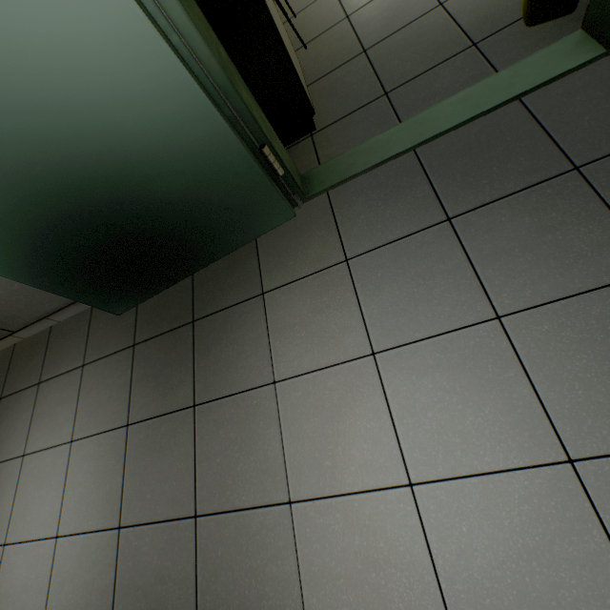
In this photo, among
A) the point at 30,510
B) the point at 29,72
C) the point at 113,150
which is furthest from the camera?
the point at 30,510

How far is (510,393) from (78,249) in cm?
204

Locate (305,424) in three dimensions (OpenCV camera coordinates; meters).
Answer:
(0.00, 0.53, 1.35)

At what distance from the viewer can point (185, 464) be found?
5.04 ft

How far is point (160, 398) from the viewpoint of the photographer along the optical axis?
1.76 metres

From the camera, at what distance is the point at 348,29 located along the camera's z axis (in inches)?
87.7

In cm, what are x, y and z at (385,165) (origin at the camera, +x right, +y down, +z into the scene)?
(44, -76, 166)

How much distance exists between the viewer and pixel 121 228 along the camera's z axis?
5.00ft

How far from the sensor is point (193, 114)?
1.17 metres

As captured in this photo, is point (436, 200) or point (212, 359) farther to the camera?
point (212, 359)

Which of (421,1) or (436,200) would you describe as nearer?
(436,200)

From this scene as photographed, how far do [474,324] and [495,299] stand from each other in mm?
128

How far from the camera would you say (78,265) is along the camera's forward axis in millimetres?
1656

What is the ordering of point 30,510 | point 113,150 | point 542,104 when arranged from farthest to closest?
point 30,510 → point 542,104 → point 113,150

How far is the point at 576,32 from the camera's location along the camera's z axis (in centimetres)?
142

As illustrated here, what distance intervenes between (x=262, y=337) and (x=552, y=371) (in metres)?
1.21

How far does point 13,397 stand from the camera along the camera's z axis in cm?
240

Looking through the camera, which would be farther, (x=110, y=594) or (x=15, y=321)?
(x=15, y=321)

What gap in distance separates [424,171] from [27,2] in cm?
154

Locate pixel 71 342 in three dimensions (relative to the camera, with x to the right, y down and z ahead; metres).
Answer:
(-1.79, 0.29, 2.33)

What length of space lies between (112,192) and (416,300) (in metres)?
1.42

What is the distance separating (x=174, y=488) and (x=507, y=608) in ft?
4.55

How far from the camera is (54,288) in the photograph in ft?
5.76
